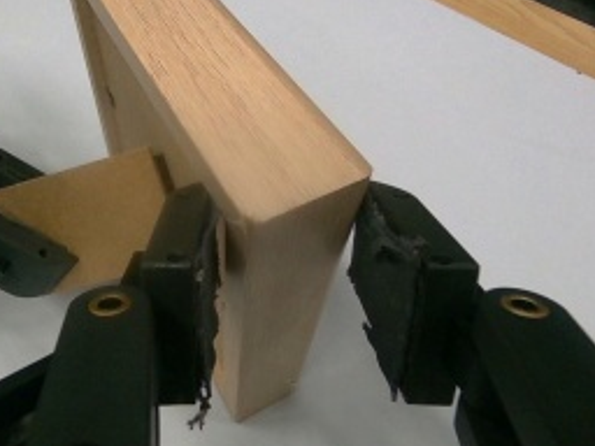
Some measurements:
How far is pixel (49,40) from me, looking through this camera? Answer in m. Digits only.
0.303
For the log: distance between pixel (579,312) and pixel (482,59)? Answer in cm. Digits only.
17.3
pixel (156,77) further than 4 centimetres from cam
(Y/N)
Y.
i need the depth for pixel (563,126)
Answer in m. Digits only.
0.290
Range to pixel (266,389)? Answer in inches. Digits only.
6.5
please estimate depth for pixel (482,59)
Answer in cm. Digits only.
32.4
